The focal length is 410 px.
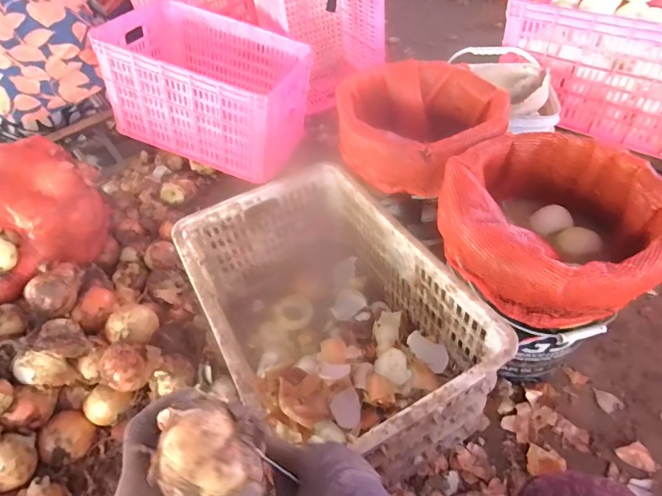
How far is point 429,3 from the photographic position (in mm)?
2223

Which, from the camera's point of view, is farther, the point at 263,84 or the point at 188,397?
the point at 263,84

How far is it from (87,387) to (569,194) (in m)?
0.996

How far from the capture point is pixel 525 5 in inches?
40.55

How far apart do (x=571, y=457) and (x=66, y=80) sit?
1486 millimetres

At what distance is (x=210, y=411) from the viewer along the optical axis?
300 mm

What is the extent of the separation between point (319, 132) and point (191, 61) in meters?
0.501

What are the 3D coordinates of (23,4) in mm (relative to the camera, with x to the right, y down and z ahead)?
(-776, -614, 1023)

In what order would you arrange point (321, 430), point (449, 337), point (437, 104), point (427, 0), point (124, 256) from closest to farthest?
point (321, 430), point (449, 337), point (437, 104), point (124, 256), point (427, 0)

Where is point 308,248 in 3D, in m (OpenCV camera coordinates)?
(-0.053, 0.002, 0.951)

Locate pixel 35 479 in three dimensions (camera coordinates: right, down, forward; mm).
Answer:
(-493, 387, 678)

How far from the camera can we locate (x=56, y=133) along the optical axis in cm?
120.6

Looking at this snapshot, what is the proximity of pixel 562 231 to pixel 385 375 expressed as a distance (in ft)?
1.331

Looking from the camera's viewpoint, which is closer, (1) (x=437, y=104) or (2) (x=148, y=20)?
(1) (x=437, y=104)

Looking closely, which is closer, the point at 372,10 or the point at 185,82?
the point at 185,82

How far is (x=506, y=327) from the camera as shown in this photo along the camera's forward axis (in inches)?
21.90

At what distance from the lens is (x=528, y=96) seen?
2.960 ft

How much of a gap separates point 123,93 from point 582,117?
125.5cm

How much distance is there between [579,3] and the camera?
43.90 inches

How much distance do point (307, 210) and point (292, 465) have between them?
24.64 inches

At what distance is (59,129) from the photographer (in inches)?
47.36

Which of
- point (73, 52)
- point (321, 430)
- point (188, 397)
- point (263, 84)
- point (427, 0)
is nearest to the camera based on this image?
point (188, 397)

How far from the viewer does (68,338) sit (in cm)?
73.6
